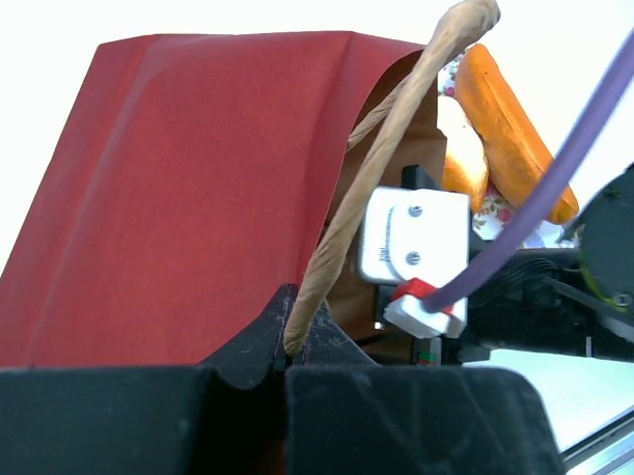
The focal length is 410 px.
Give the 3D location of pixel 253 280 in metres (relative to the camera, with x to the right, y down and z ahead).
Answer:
(-0.024, 0.017, 0.156)

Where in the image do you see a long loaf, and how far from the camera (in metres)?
[515,133], 0.372 metres

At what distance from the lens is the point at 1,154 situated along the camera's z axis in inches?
15.11

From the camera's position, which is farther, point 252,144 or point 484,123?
point 484,123

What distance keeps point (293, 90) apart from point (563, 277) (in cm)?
15.3

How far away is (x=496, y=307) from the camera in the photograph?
20.8 centimetres

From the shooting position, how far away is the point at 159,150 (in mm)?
203

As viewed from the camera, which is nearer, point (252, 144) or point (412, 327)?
point (412, 327)

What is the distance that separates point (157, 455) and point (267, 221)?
13.7 centimetres

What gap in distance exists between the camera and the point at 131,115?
0.219 metres

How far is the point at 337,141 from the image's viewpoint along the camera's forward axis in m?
0.156

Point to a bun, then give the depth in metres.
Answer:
(460, 148), 0.365 metres

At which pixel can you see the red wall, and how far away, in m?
(189, 179), 0.189 m

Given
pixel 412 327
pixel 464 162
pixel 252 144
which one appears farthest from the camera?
pixel 464 162

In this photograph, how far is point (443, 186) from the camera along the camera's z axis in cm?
36.9

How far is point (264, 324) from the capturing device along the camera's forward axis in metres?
0.101

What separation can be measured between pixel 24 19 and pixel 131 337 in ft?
1.457

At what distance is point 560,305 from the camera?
0.192m

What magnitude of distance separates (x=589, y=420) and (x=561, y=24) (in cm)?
45.8

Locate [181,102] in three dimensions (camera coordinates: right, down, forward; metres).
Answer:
(-0.070, -0.069, 0.208)
